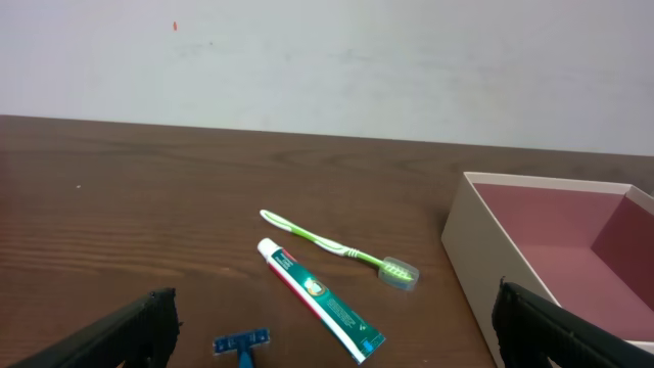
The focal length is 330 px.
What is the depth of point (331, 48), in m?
0.536
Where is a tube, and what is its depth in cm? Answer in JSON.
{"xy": [362, 338], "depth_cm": 26.5}
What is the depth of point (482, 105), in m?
0.602
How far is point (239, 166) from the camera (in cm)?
49.5
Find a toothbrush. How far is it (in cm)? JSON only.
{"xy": [401, 276], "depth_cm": 31.5}
